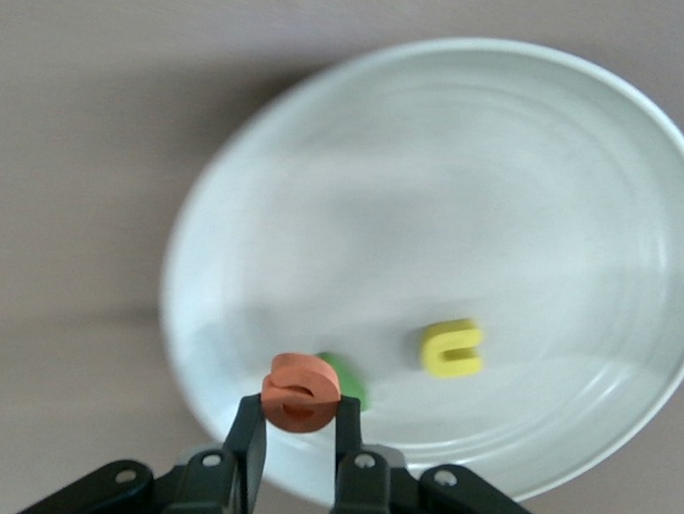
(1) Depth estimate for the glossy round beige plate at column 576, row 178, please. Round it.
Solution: Somewhere near 17 centimetres.
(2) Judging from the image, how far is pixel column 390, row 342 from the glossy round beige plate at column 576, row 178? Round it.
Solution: They're about 9 centimetres apart.
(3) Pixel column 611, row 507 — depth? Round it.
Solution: Its depth is about 25 centimetres.
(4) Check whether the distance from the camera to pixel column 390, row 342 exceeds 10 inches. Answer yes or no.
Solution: no
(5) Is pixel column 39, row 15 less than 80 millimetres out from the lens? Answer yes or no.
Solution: no
